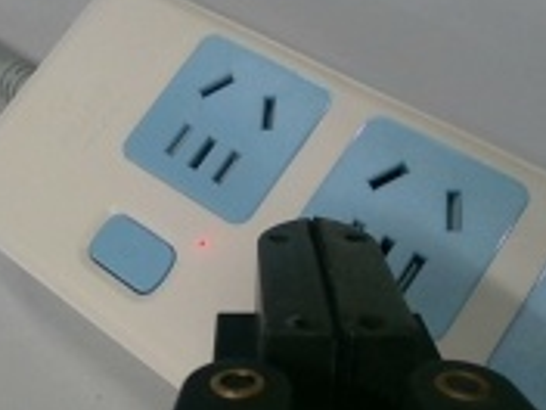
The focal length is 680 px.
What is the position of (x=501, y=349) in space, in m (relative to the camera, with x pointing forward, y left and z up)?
(0.113, -0.038, -0.024)

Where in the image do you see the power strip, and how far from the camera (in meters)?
[392, 209], 0.126 meters

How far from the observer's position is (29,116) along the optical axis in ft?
0.50

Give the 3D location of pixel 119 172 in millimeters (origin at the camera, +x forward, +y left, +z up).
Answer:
(141, 32, 7)

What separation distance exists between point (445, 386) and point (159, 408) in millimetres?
98

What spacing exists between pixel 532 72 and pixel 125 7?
96 millimetres

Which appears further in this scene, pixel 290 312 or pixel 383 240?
pixel 383 240

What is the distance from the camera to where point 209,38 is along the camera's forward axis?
148 millimetres

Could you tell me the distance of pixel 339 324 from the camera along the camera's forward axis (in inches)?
2.78

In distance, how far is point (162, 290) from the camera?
0.13m

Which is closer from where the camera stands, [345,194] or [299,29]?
[345,194]

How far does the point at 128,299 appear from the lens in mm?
130

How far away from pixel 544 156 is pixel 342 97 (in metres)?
0.05

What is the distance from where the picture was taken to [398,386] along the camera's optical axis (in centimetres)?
6.9

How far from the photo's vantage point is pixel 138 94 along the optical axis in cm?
14.7

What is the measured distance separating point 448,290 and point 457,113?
0.188 feet

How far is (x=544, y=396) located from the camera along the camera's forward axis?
110 millimetres

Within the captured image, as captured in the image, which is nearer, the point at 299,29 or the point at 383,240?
the point at 383,240
